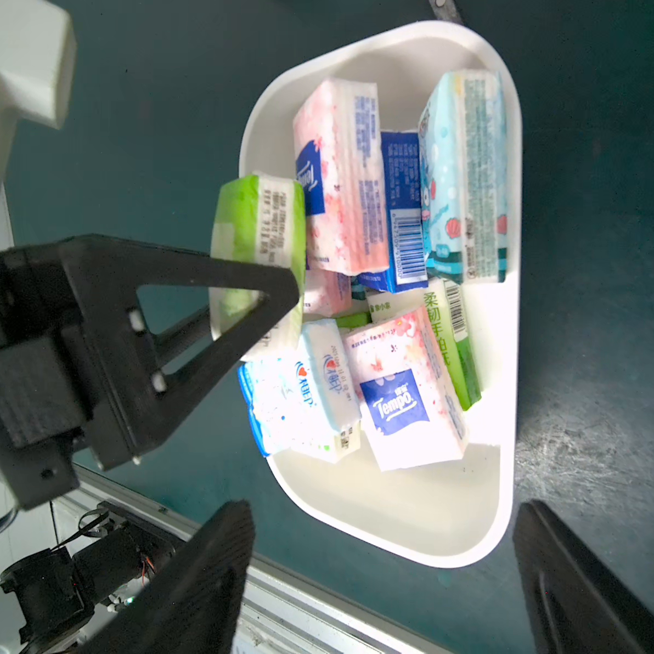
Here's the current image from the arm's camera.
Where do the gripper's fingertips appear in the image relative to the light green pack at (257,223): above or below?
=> Below.
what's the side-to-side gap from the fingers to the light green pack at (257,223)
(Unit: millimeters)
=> 58 mm to the left.
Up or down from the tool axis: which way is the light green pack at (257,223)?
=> Up.
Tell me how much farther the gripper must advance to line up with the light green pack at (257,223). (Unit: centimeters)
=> 10.6 cm.
